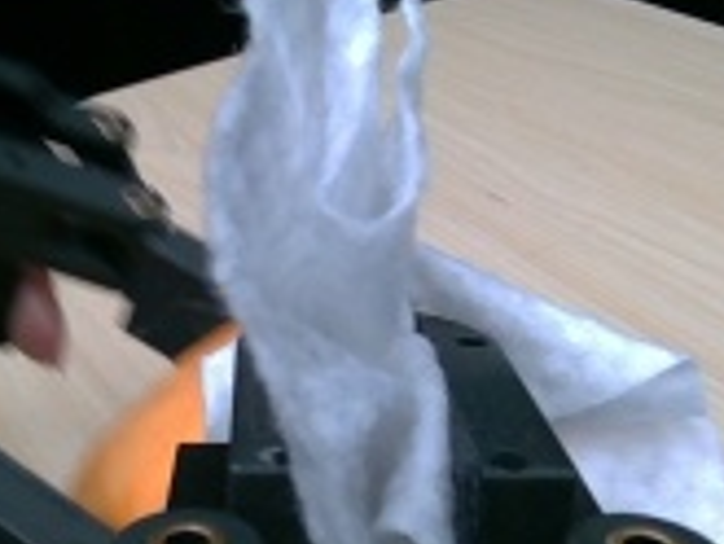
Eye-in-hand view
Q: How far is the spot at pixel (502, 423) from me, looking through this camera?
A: 84 mm
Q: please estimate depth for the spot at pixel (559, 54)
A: 585 mm
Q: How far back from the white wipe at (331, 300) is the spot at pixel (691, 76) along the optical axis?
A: 477 mm
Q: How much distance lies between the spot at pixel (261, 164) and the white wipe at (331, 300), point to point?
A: 13 mm
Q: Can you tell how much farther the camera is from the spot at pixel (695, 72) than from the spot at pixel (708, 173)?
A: 98 mm
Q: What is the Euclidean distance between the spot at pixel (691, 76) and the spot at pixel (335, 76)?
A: 516 mm
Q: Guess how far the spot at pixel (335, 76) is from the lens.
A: 84 mm
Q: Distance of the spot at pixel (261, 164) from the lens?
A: 80 mm
